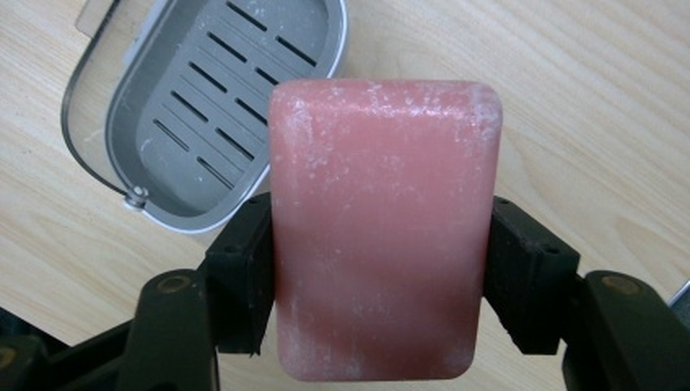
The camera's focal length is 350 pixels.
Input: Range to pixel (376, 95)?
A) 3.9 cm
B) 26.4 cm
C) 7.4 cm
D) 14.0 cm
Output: C
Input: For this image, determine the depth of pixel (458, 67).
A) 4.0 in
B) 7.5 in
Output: B
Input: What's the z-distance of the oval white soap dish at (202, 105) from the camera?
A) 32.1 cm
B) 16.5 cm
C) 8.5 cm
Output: B
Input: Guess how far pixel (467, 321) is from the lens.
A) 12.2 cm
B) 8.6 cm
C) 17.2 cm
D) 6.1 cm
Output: B
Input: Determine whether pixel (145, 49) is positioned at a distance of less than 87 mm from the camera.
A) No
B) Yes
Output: A
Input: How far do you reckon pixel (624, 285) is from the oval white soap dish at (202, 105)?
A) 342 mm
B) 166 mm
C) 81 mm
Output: B
